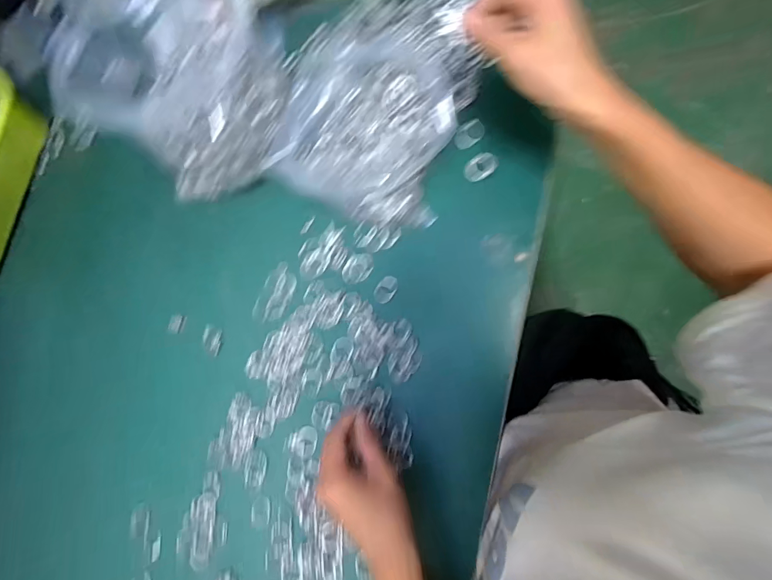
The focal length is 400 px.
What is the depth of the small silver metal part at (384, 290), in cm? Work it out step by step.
Opposite edges: (394, 277), (377, 302)
Real span ~ 3.2 cm
Apparent span = sqrt((394 - 377)**2 + (302 - 277)**2) = 30 px
Depth = focal length * real span / apparent span = 400 * 3.2 / 30 = 42.7 cm
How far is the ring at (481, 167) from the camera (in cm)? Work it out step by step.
Opposite edges: (465, 177), (495, 156)
Real span ~ 3.8 cm
Apparent span = sqrt((495 - 465)**2 + (177 - 156)**2) = 37 px
Depth = focal length * real span / apparent span = 400 * 3.8 / 37 = 41.1 cm
